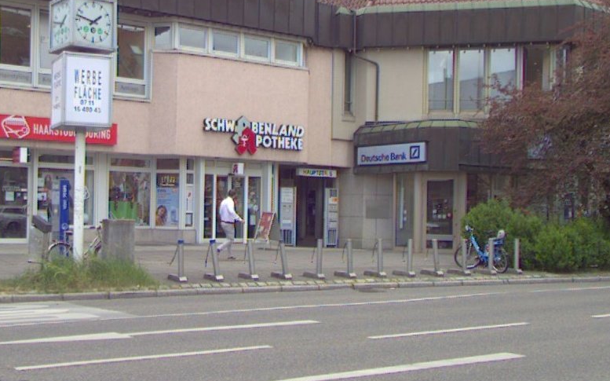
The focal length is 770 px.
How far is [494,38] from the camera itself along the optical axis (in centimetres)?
2847

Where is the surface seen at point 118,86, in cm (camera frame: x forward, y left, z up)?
(2312, 568, 307)

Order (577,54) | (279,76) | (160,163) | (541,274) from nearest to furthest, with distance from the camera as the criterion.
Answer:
(541,274)
(577,54)
(279,76)
(160,163)

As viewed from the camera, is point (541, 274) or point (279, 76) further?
point (279, 76)

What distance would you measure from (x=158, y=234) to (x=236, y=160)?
3.47m

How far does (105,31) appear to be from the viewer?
47.7ft

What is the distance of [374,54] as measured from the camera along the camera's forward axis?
28863 mm

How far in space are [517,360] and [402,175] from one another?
838 inches

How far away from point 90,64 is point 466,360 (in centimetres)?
932

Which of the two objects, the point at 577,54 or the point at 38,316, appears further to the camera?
the point at 577,54

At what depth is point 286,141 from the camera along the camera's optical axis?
26.1m

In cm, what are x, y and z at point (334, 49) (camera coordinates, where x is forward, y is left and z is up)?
(2874, -96, 486)

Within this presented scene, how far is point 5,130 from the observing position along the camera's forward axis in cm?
2026

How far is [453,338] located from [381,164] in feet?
61.9

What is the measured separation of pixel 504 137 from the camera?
23.2 meters

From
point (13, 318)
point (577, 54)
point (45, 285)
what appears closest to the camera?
point (13, 318)

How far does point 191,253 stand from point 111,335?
35.9 feet

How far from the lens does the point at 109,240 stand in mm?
14706

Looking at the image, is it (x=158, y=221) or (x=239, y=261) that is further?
(x=158, y=221)

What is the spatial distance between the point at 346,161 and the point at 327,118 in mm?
1806

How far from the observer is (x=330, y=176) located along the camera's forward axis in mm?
29661

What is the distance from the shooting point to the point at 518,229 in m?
20.9

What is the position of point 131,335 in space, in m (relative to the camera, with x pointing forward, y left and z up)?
(8.45, 1.94, -1.56)
